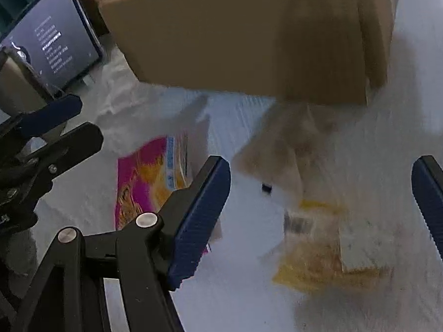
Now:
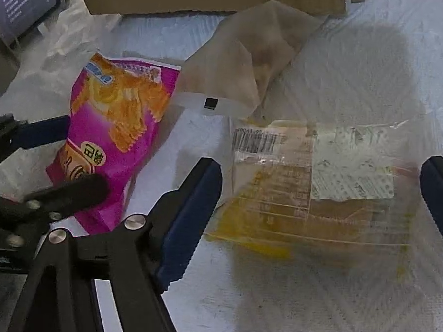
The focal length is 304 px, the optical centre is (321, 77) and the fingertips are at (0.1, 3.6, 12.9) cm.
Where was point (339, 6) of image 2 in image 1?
[361, 99]
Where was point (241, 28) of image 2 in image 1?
[284, 127]
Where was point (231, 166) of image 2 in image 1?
[284, 240]
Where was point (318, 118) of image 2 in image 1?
[345, 194]
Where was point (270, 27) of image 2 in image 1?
[306, 122]
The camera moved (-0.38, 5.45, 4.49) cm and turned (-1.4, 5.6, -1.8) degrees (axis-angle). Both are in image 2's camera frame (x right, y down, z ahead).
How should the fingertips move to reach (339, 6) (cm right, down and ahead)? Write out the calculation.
In image 1: (361, 99)
Lens distortion: small
Corrected for the turn = (361, 99) rotated by (1.4, -5.6, 1.8) degrees = (330, 92)
Parallax in y = 92 - 6 = 86 px
Pixels from centre = 92 - 77 = 15 px
Depth = (focal length · move down - pixels from centre · move ahead) / parallax = (304 · 5.45 - 15 · 4.49) / 86 = (1656.8 - 67.35) / 86 = 1589.45 / 86 = 18.5 cm
Right of the camera = (x - centre x) · depth / focal length = (339 - 321) · 18.5 / 304 = 1.1 cm
Down from the camera = (y - centre y) · depth / focal length = (6 - 77) · 18.5 / 304 = -4.3 cm
Offset = (right, down, depth) - fingertips = (1.1, -4.3, 18.5) - (0.1, 3.6, 12.9) = (1.0, -7.9, 5.6) cm
Between the fingers? no
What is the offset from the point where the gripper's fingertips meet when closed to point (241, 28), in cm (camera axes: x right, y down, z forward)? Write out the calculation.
In image 1: (284, 127)
Lens distortion: small
Corrected for the turn = (284, 127) rotated by (1.4, -5.6, 1.8) degrees = (252, 119)
Parallax in y = 119 - 28 = 91 px
Pixels from centre = 119 - 77 = 42 px
Depth = (focal length · move down - pixels from centre · move ahead) / parallax = (304 · 5.45 - 42 · 4.49) / 91 = (1656.8 - 188.58) / 91 = 1468.22 / 91 = 16.1 cm
Right of the camera ≈ -4.4 cm
Down from the camera ≈ -2.7 cm
Offset = (right, down, depth) - fingertips = (-4.4, -2.7, 16.1) - (0.1, 3.6, 12.9) = (-4.5, -6.3, 3.2) cm
Between the fingers? no
